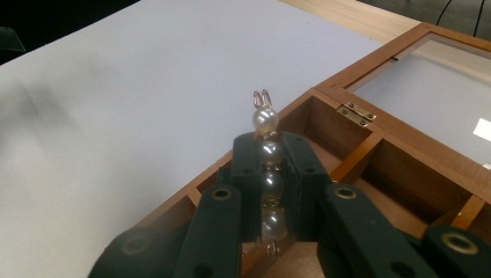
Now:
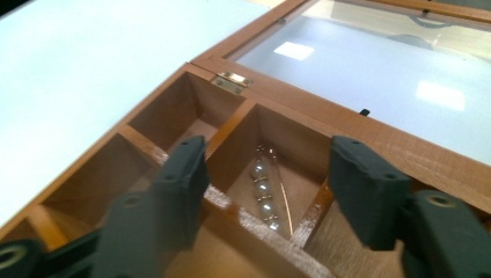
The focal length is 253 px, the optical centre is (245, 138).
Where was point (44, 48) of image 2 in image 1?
[159, 43]
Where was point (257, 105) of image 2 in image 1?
[382, 140]
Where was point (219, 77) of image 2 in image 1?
[344, 106]
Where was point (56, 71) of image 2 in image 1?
[170, 66]
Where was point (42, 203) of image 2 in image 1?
[198, 186]
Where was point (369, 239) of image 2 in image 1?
on the gripper
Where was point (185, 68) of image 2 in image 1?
[312, 93]
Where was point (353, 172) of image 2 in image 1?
on the gripper
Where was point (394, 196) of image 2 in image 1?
on the gripper
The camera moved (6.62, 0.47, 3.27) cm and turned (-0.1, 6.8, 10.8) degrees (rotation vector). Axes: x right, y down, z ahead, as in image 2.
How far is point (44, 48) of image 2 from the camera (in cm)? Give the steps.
Same point in image 1: (159, 43)
Lens distortion: small
With the camera's turn undone = (159, 43) rotated by (0.1, -6.8, -10.8) degrees = (106, 59)
Parallax in x = 106 - 44 = 62 px
Pixels from centre = 106 - 245 = -139 px
Depth = (focal length * move right - pixels from centre * move ahead) / parallax = (253 * 6.62 - (-139) * 3.27) / 62 = (1674.86 - (-454.53)) / 62 = 2129.39 / 62 = 34.3 cm
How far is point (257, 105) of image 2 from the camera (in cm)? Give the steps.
Same point in image 1: (382, 140)
Lens distortion: small
With the camera's turn undone = (382, 140) rotated by (0.1, -6.8, -10.8) degrees = (344, 118)
Parallax in x = 344 - 257 = 87 px
Pixels from centre = 344 - 245 = 99 px
Depth = (focal length * move right - pixels from centre * move ahead) / parallax = (253 * 6.62 - 99 * 3.27) / 87 = (1674.86 - 323.73) / 87 = 1351.13 / 87 = 15.5 cm
